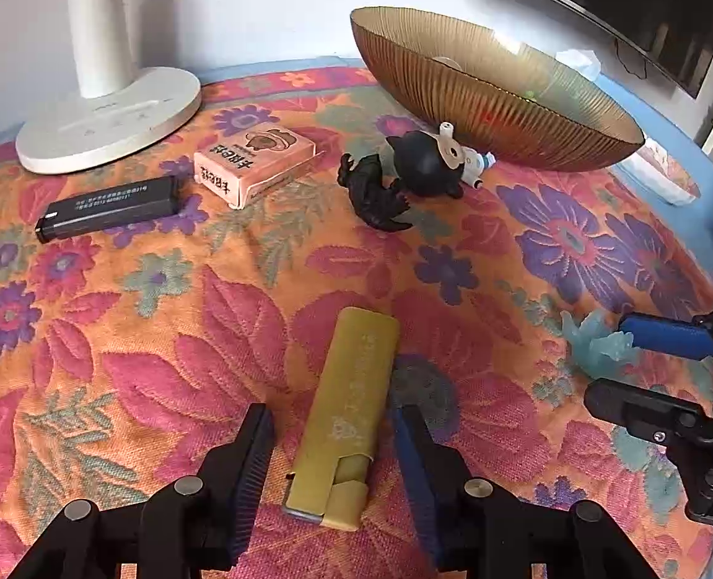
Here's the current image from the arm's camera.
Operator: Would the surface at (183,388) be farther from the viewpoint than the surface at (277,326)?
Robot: no
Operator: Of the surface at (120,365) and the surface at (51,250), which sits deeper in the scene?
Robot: The more distant is the surface at (51,250).
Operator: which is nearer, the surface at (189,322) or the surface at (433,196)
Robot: Looks like the surface at (189,322).
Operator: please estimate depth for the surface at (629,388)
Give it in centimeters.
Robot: About 11.9 cm.
